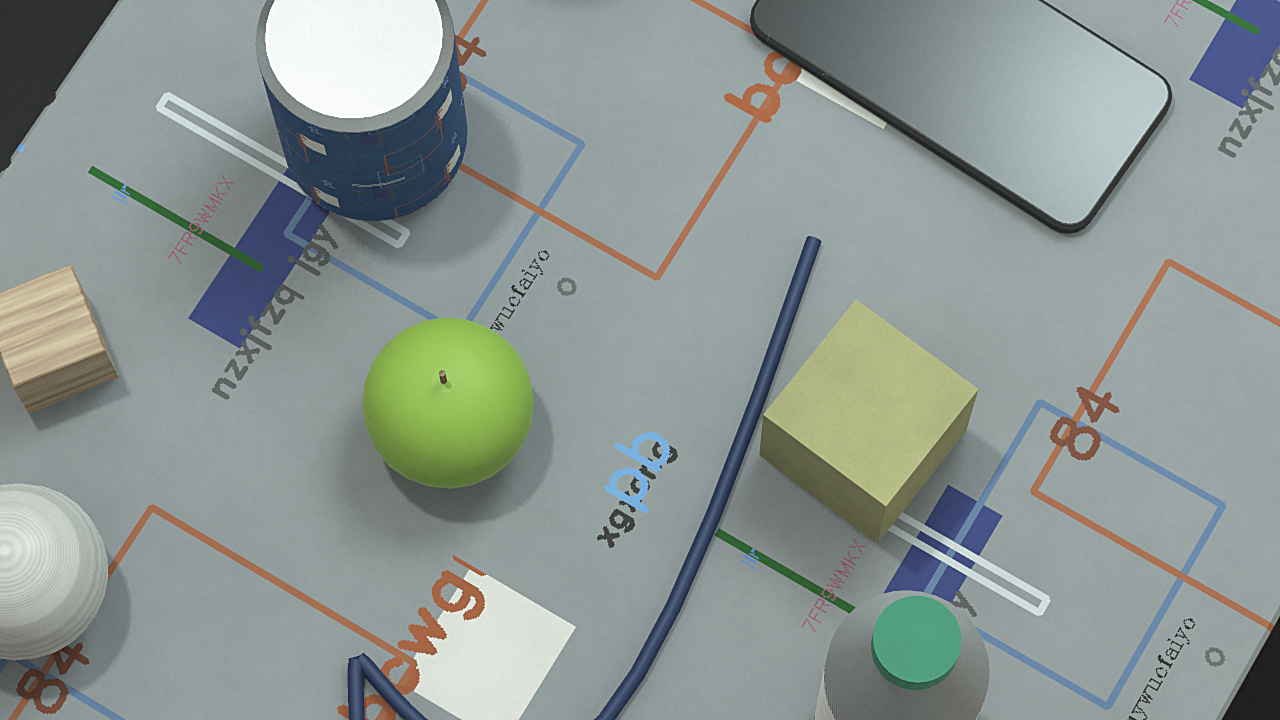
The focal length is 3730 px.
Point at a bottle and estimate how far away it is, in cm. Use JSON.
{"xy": [904, 662], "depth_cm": 126.1}
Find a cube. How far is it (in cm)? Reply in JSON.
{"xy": [51, 340], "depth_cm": 143.0}
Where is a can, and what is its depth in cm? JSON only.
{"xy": [365, 101], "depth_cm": 138.0}
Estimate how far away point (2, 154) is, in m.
2.483
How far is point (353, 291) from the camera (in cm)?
147.4
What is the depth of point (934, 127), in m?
1.484
